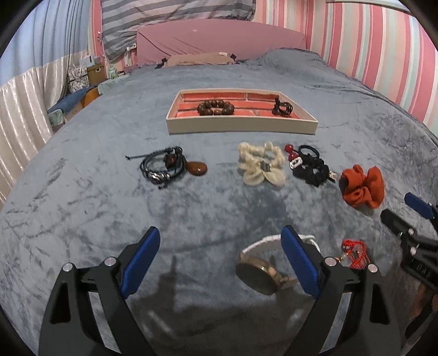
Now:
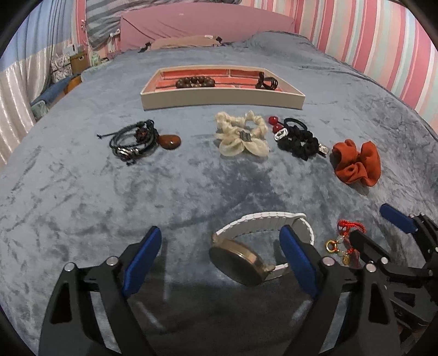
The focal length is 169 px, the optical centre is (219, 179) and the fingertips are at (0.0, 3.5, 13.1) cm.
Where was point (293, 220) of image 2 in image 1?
[304, 240]
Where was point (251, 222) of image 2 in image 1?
[270, 243]
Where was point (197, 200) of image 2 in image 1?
[224, 223]
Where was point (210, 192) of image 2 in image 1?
[236, 216]
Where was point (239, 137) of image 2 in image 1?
[260, 168]
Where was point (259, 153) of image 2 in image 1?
[277, 182]
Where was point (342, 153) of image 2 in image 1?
[349, 180]
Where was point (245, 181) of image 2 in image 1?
[265, 207]
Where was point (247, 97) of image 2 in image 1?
[265, 125]
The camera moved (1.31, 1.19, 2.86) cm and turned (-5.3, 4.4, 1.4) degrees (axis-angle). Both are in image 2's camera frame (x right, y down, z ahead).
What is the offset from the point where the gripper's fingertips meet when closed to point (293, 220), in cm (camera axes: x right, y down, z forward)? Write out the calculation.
In image 1: (304, 240)
Lens distortion: too large to triangulate
Depth ≈ 12.7 cm
Right of the camera ≈ 6.1 cm
Down from the camera ≈ 3.3 cm
From the fingertips = (right, down, depth) - fingertips = (6.1, 3.3, 12.7) - (0.0, 3.5, 13.1) = (6.1, -0.2, -0.4) cm
Between the fingers? no
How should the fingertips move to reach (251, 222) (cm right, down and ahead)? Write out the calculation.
In image 1: (270, 243)
Lens distortion: small
Without the rotation = (270, 243) rotated by (5.3, -4.4, -1.4) degrees = (256, 224)
Shift in x = 256 - 251 = 5 px, too small to triangulate
Depth ≈ 13.0 cm
Right of the camera ≈ 2.6 cm
Down from the camera ≈ 3.4 cm
From the fingertips = (right, down, depth) - fingertips = (2.6, 3.4, 13.0) - (0.0, 3.5, 13.1) = (2.6, -0.1, -0.1) cm
Between the fingers? maybe
